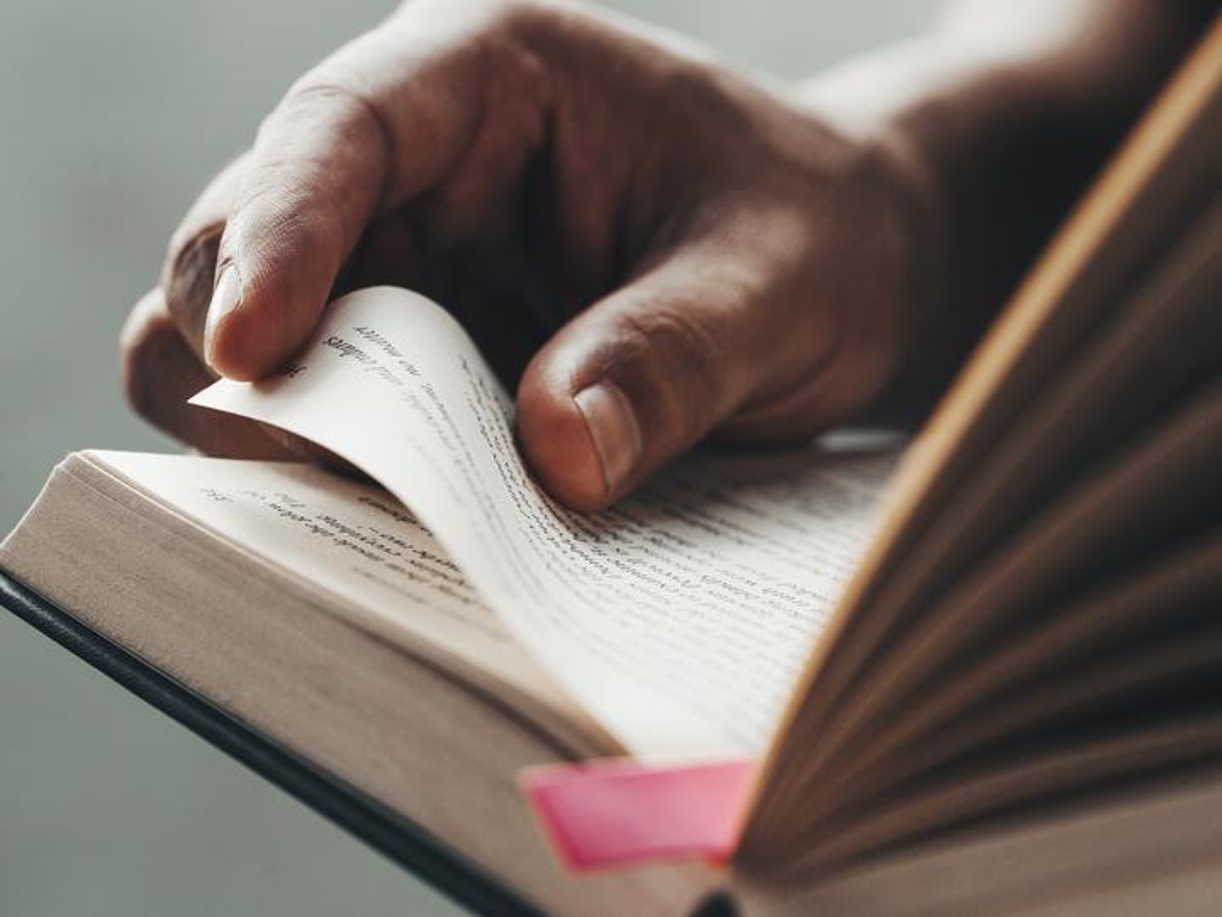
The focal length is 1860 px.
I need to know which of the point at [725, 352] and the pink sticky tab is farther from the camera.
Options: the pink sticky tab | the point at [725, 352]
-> the point at [725, 352]
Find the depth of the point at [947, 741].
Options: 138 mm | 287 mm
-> 287 mm
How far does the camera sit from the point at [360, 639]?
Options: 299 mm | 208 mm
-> 299 mm
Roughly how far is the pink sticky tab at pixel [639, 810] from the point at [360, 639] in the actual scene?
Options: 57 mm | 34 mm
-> 57 mm
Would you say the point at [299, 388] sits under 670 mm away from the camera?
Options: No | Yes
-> Yes
